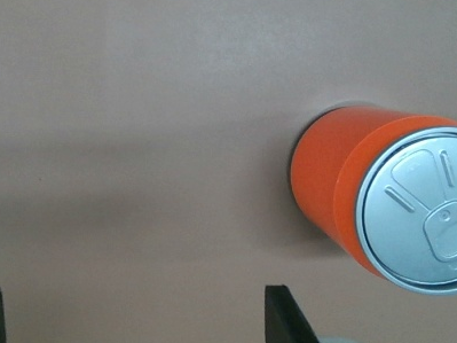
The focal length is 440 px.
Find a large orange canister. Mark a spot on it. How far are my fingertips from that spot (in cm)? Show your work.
Where the fingertips would meet: at (135, 293), depth: about 16.4 cm
Large orange canister: at (417, 193), depth: about 42.8 cm
Ahead = object depth - fingertip depth = 42.8 - 16.4 = 26.4 cm
Right of the fingertips: about 25.7 cm
Down from the fingertips: about 0.0 cm
Straight-line distance = sqrt(ahead^2 + right^2 + down^2) = sqrt(26.4^2 + 25.7^2 + 0.0^2) = 36.8 cm
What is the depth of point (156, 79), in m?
0.606
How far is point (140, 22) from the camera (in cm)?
59.6
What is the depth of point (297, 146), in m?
0.610
